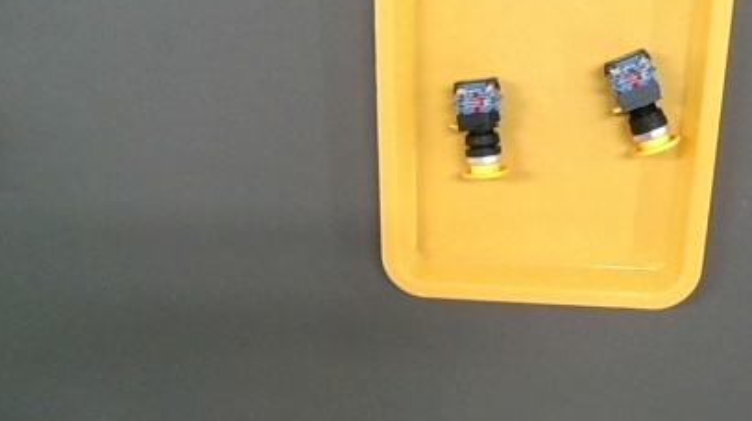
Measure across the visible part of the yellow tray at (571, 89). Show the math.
Physical size ≈ 26.5 cm
Opposite edges: (378, 86), (721, 92)
Apparent size = sqrt((721 - 378)^2 + (92 - 86)^2) = 343 px
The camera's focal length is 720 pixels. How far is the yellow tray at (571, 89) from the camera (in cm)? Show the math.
Distance from the camera = focal length * physical size / apparent size = 720 * 26.5 / 343 = 55.6 cm
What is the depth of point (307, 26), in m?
0.582
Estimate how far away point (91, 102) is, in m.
0.617
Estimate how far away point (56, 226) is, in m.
0.656
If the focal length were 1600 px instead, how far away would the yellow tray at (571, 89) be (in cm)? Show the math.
Distance from the camera = focal length * physical size / apparent size = 1600 * 26.5 / 343 = 123.6 cm
